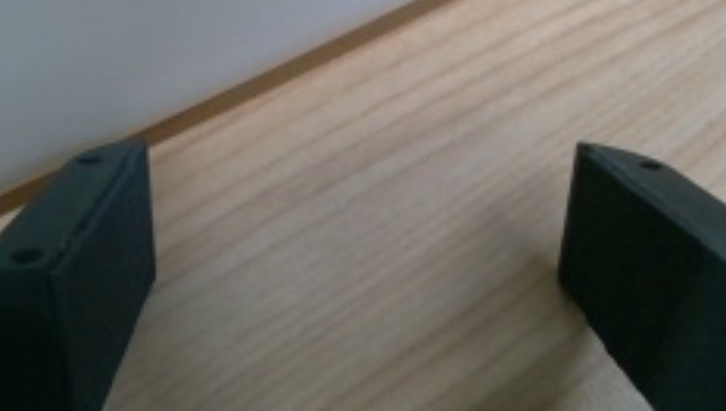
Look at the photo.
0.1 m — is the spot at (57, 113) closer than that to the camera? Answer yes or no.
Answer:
yes
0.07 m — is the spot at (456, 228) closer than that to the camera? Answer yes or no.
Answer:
no
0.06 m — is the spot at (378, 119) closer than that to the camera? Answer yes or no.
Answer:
no
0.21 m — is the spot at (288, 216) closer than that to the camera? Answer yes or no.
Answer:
yes
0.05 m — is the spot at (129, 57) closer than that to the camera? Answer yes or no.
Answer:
no
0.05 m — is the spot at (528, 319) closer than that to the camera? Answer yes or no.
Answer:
no
